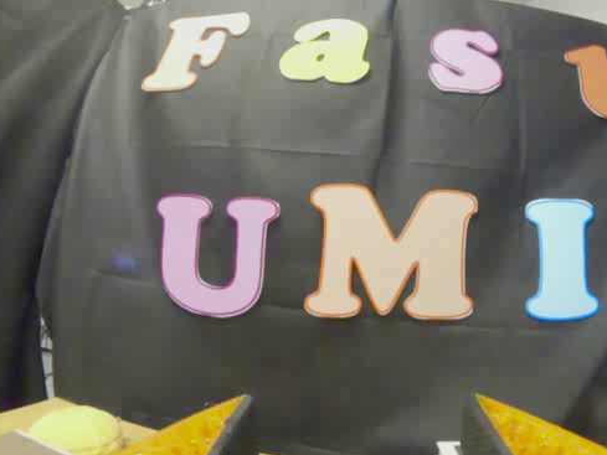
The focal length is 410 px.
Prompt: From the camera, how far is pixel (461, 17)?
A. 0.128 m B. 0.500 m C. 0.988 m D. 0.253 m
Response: C

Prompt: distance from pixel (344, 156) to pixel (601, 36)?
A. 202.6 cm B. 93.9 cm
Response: B

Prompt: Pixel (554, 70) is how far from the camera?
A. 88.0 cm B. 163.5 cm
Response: A

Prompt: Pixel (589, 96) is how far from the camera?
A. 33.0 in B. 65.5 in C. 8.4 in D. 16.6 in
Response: A

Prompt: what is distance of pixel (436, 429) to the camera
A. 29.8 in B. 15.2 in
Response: A

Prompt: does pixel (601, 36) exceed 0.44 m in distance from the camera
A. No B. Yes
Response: B

